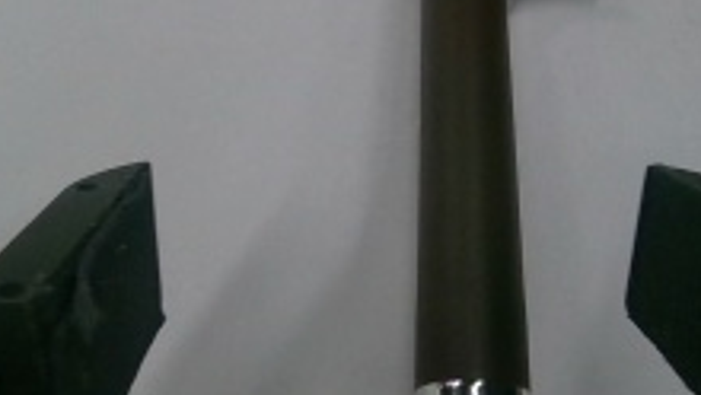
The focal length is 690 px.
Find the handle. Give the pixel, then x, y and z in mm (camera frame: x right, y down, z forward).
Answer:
[469,211], at (21, 3, 126)

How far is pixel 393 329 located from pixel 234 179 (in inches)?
1.75

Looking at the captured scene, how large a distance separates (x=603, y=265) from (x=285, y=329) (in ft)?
0.22

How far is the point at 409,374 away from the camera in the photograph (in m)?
0.13

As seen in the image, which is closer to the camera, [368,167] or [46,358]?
[46,358]

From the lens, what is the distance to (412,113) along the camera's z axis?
0.15 meters

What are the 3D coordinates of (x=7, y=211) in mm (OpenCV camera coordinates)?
(-68, 3, 135)

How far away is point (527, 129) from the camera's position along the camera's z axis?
155 mm

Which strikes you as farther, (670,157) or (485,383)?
(670,157)

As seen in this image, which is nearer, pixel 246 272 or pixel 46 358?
pixel 46 358

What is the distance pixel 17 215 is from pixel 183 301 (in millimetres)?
38

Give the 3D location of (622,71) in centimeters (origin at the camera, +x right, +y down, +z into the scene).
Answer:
(6.4, -3.0, 16.4)

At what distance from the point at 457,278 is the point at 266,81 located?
64 millimetres

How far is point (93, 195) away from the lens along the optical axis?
0.276ft

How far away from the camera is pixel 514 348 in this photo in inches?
4.52

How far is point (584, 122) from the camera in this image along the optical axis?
0.16m

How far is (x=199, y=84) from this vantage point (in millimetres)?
151

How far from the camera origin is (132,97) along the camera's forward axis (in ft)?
0.49
